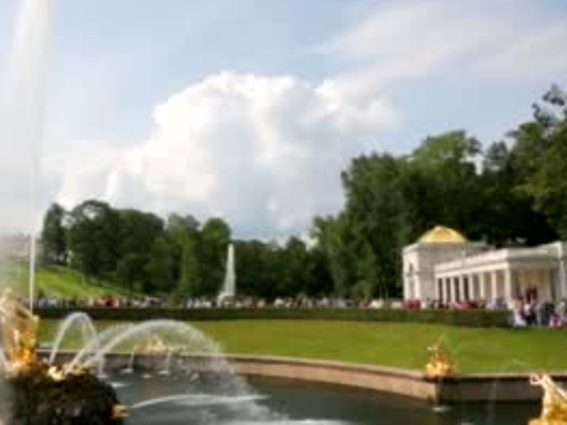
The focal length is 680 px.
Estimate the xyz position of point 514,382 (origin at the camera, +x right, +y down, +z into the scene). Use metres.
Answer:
(8.31, 6.25, 25.98)

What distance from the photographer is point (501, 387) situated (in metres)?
25.9

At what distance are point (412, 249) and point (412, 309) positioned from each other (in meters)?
27.9

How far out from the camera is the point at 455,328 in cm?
3850

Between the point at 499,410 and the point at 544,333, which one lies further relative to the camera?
the point at 544,333

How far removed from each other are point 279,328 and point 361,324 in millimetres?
5173

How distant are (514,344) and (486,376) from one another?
366 inches

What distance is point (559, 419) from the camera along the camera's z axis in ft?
57.4

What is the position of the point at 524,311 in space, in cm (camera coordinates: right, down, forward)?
(1383, 580, 4143)

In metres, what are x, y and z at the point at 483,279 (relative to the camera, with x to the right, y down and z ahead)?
(16.98, 5.80, 60.96)

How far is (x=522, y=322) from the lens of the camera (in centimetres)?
4085

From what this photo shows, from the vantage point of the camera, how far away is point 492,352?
32952 mm

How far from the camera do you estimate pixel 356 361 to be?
3328cm

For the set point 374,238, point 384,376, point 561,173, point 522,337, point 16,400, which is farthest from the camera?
point 374,238

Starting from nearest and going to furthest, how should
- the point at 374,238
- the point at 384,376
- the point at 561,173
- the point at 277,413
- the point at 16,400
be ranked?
1. the point at 16,400
2. the point at 277,413
3. the point at 384,376
4. the point at 561,173
5. the point at 374,238

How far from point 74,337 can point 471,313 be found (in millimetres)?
24622

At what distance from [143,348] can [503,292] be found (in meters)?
33.0

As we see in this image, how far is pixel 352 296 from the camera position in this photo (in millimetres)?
77558

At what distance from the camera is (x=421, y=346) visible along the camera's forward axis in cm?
3495

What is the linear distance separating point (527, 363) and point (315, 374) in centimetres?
921

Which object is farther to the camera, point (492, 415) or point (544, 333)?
point (544, 333)

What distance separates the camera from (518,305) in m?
43.6

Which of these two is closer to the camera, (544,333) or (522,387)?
(522,387)
